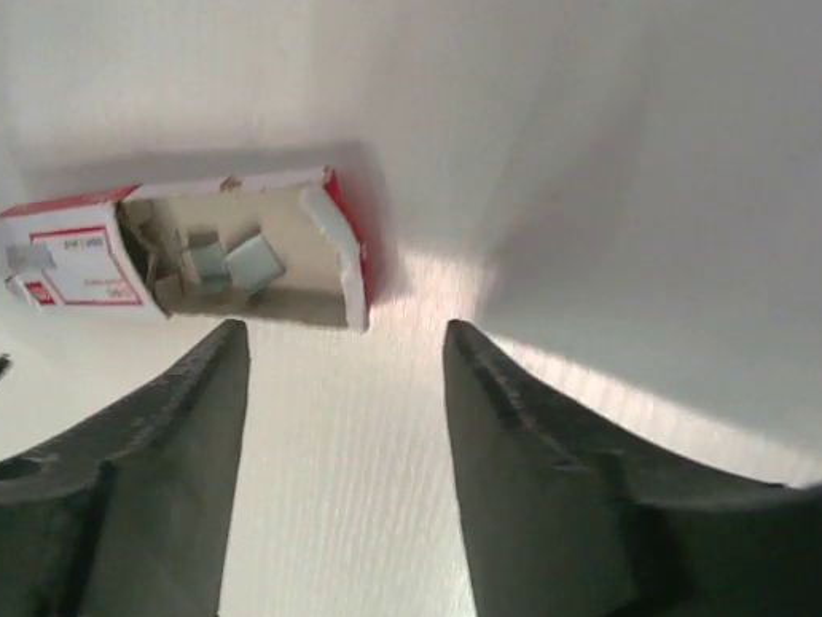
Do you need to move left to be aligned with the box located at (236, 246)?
yes
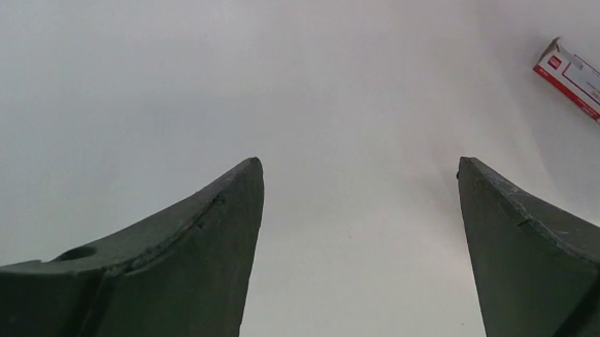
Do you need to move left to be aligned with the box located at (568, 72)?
no
